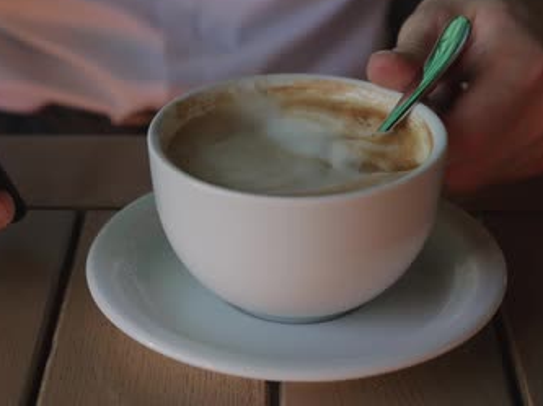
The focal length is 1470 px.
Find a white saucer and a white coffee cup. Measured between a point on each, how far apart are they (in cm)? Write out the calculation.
White saucer: pixel (282, 348), depth ~ 53.2 cm
White coffee cup: pixel (295, 229), depth ~ 50.8 cm
Offset in the image plane ~ 4.4 cm
Depth offset = 53.2 - 50.8 = 2.4 cm
Total distance = sqrt(offset in the image plane**2 + depth offset**2) = sqrt(4.4**2 + 2.4**2) = 5.0 cm
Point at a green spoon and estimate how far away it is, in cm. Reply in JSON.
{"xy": [431, 69], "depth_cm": 58.3}
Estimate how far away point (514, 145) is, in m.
0.646
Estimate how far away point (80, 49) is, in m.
0.938
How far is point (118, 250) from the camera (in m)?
0.588
